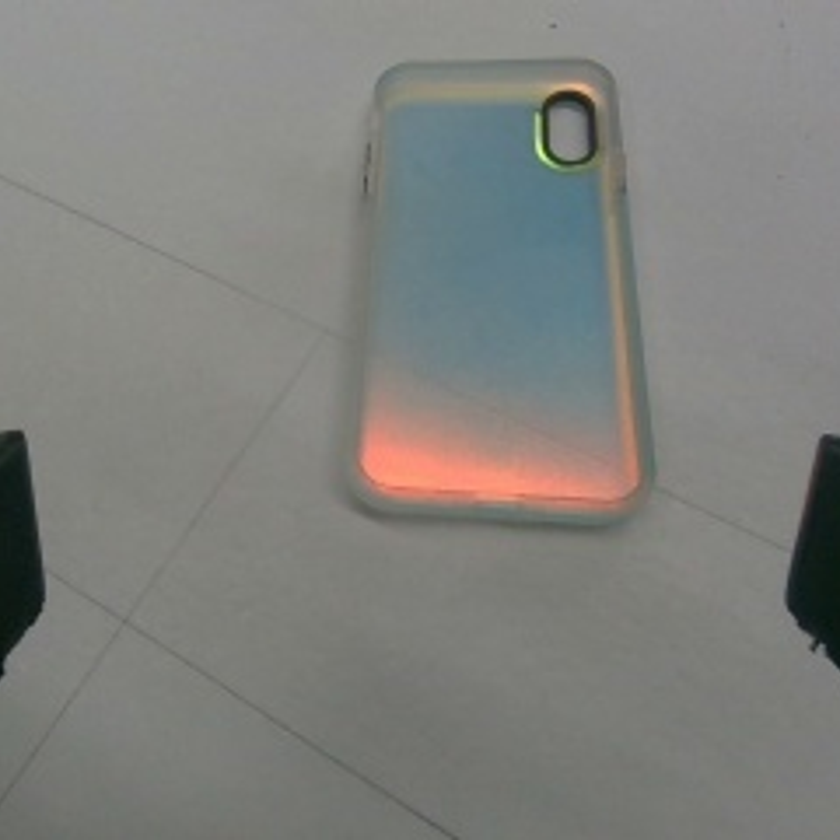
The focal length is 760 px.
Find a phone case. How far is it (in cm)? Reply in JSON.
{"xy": [505, 432], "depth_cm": 19.7}
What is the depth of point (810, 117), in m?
0.234
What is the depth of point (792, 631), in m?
0.172
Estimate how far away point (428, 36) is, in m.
0.261
